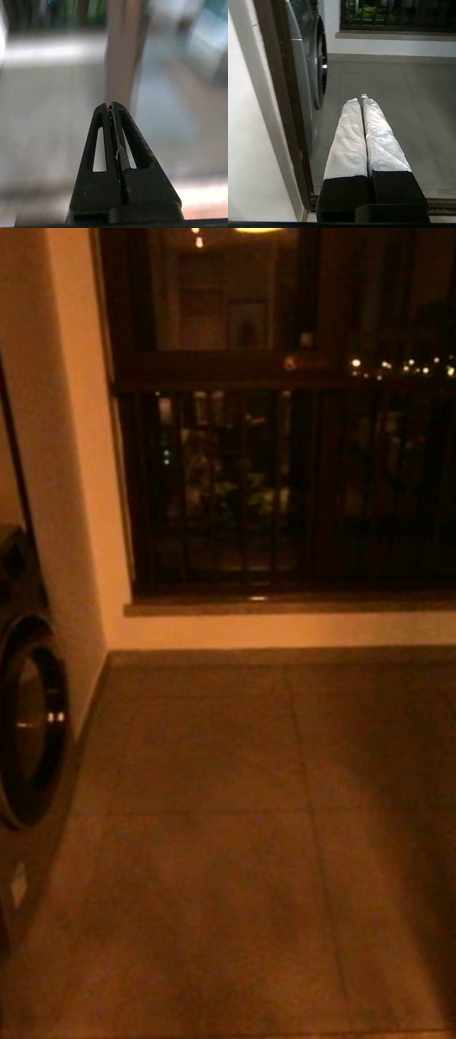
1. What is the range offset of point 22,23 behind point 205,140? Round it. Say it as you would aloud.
Fifty-three centimetres
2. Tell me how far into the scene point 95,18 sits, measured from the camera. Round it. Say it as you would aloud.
Two hundred seventeen centimetres
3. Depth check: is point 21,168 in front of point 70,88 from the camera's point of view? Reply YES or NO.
YES
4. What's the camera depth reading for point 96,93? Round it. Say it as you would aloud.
One hundred eighty-six centimetres
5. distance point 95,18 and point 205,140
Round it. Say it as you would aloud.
One hundred sixty-two centimetres
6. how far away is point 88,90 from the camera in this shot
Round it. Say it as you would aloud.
One hundred eighty-nine centimetres
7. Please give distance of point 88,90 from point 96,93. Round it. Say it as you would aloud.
Nine centimetres
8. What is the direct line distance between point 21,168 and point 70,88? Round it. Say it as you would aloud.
Eighty-eight centimetres
